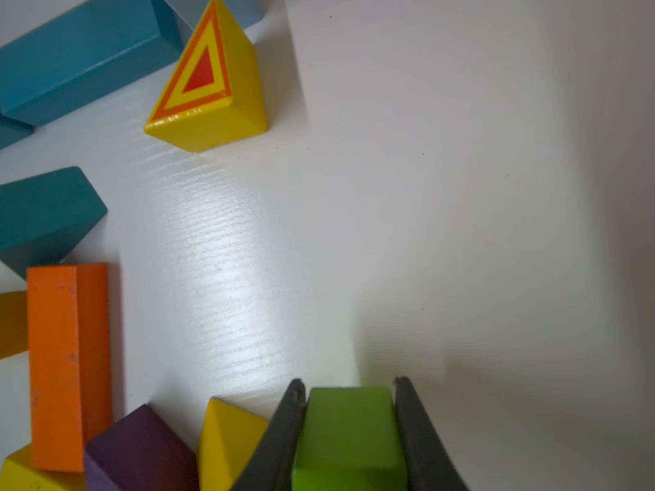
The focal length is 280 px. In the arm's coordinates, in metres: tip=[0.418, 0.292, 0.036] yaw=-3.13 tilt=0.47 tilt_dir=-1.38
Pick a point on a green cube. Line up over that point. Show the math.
Green cube: pixel (350, 451)
Where the gripper would land: (347, 397)
Error right in the image ~ 0.002 m
Error up in the image ~ 0.001 m
Image right, in the arm's axes = (cos(yaw), sin(yaw)) = (cos(-3.13), sin(-3.13)) = (-1.000, -0.012)
Image up, in the arm's axes = (-sin(yaw), cos(yaw)) = (0.012, -1.000)
Move = error right * image right + error up * image up = 0.002 * (-1.000, -0.012) + 0.001 * (0.012, -1.000) = (-0.002, -0.001) m
Target = tip + move = (0.418, 0.292) + (-0.002, -0.001) = (0.416, 0.291) m
Distance to move = sqrt((-0.002)**2 + (-0.001)**2) = 0.002 m
Lined up to begin with (within 0.02 m)? 0.002 < 0.02, so yes
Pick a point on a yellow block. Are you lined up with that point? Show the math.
Yellow block: pixel (208, 111)
Where the gripper would land: (347, 397)
Error right in the image ~ -0.053 m
Error up in the image ~ 0.095 m
Image right, in the arm's axes = (cos(yaw), sin(yaw)) = (cos(-3.13), sin(-3.13)) = (-1.000, -0.012)
Image up, in the arm's axes = (-sin(yaw), cos(yaw)) = (0.012, -1.000)
Move = error right * image right + error up * image up = -0.053 * (-1.000, -0.012) + 0.095 * (0.012, -1.000) = (0.054, -0.094) m
Target = tip + move = (0.418, 0.292) + (0.054, -0.094) = (0.472, 0.198) m
Distance to move = sqrt(0.054**2 + (-0.094)**2) = 0.108 m
Lined up (within 0.02 m)? 0.108 >= 0.02, so no
